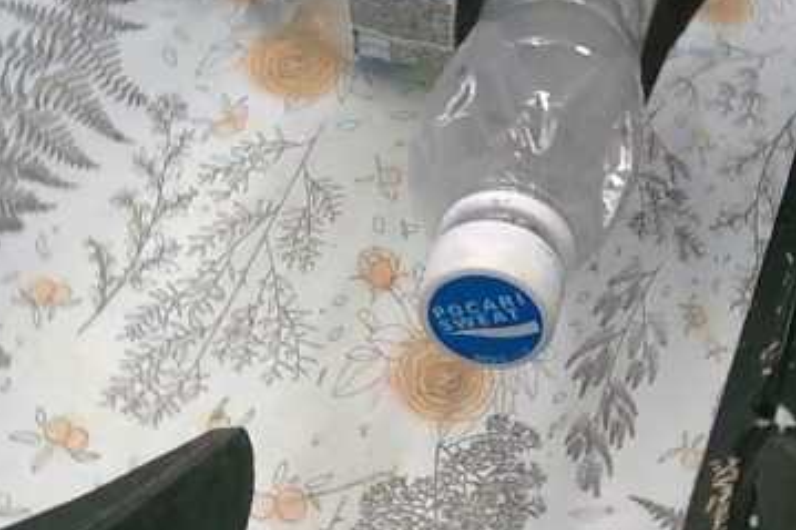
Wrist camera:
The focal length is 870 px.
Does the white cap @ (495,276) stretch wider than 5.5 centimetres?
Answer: No
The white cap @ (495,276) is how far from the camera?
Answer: Roughly 17.5 centimetres.
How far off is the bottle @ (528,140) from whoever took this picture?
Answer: Maybe 20.1 centimetres.
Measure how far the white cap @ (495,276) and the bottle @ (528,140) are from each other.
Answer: I get 4.3 centimetres.
